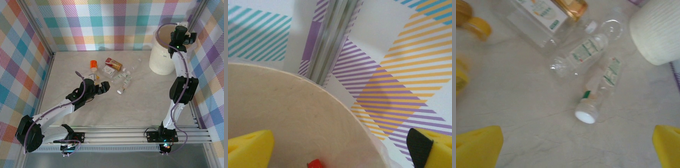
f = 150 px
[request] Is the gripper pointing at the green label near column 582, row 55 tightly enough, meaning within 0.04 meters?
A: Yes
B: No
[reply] A
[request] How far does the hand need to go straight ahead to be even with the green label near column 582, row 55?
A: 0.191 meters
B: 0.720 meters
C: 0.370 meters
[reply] A
